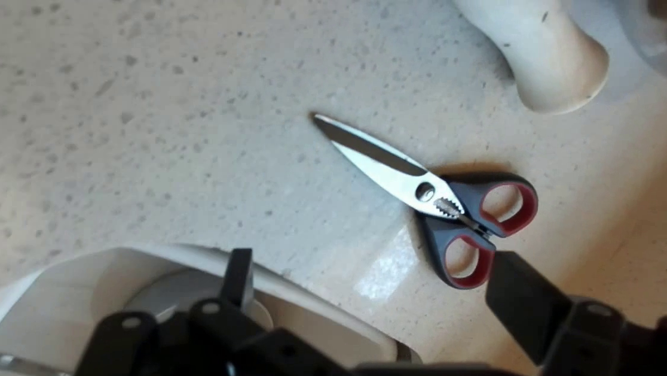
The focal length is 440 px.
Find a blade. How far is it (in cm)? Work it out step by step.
Location: (386, 165)
Opposite edges: (375, 182), (398, 150)
Size in pixels = √((398 − 375)² + (182 − 150)²) = 39 px
True size ≈ 2.1 cm
Depth = focal length × true size ÷ size in pixels = 440 × 2.1 ÷ 39 = 23.7 cm
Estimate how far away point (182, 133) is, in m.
0.178
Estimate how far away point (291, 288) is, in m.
0.262
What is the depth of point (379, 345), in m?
0.356
